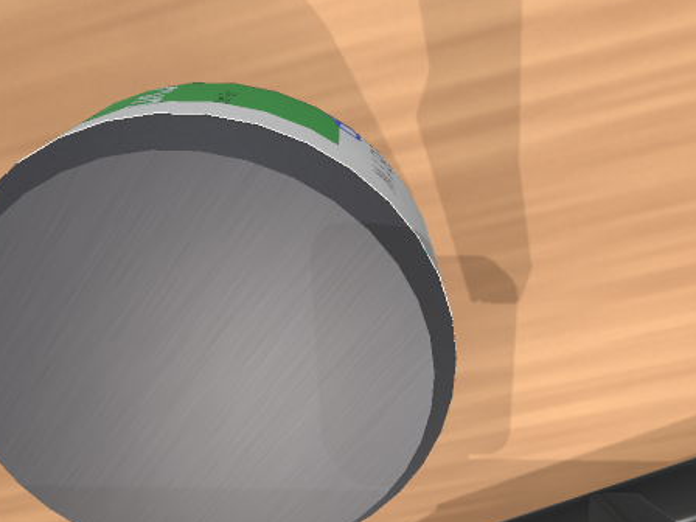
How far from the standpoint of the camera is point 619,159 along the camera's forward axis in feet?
0.42

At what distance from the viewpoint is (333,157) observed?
99mm

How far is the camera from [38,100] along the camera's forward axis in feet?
0.41

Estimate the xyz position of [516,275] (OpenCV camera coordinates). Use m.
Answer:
(0.034, 0.003, 0.139)

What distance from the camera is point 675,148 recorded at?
0.422 ft

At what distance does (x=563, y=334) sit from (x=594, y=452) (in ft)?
0.11

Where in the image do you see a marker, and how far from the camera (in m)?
(566,521), 0.154 m

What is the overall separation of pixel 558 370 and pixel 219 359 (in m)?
0.08

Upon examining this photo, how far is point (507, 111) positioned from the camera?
126 millimetres

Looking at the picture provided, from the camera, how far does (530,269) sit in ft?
0.46

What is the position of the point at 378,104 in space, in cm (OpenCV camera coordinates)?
(0.6, -2.9, 12.5)

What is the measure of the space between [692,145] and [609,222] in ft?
0.07

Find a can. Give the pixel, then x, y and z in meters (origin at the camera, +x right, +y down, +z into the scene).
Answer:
(202, 325), at (-0.022, 0.010, 0.104)

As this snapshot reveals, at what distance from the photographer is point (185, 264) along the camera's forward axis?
0.10m

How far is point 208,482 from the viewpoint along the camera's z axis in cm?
11.7
